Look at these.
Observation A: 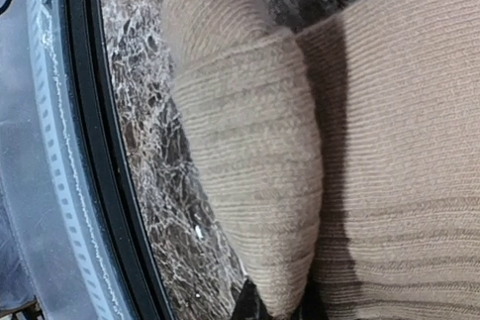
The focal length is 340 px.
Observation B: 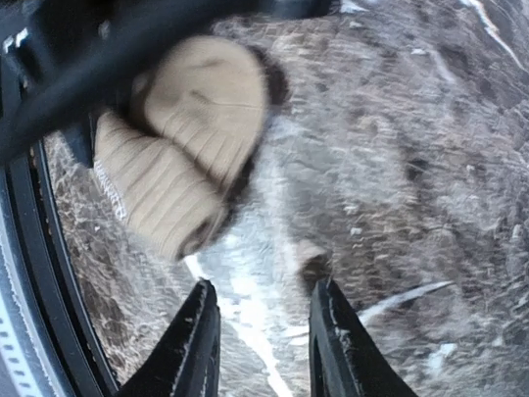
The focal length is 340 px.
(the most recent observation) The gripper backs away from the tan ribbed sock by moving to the right.
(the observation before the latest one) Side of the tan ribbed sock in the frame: right.
